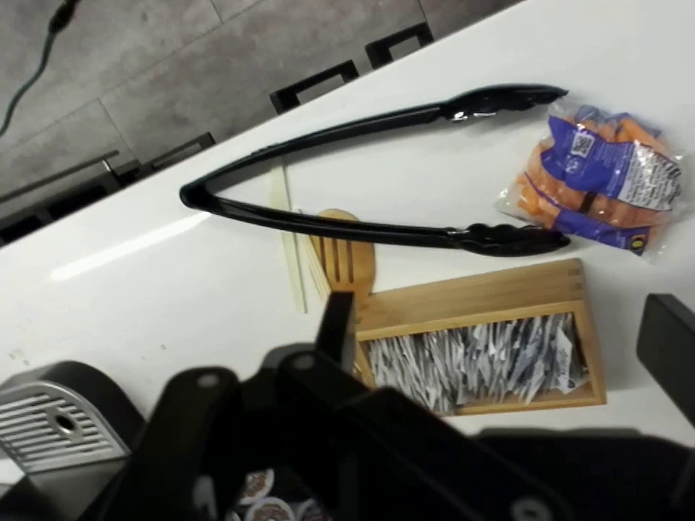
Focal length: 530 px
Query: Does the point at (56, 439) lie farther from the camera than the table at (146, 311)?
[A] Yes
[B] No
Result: A
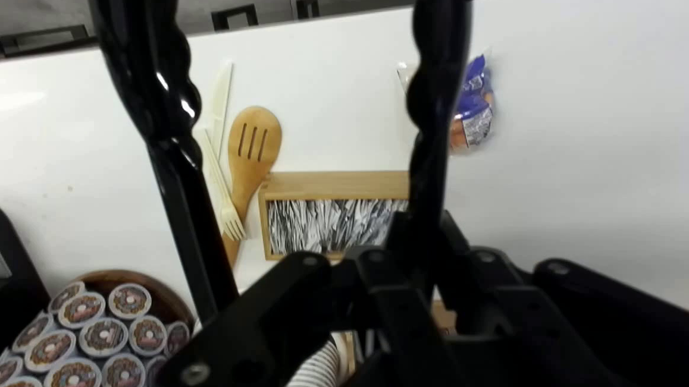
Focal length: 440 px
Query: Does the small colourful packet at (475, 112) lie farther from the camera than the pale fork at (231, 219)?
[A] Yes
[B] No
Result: B
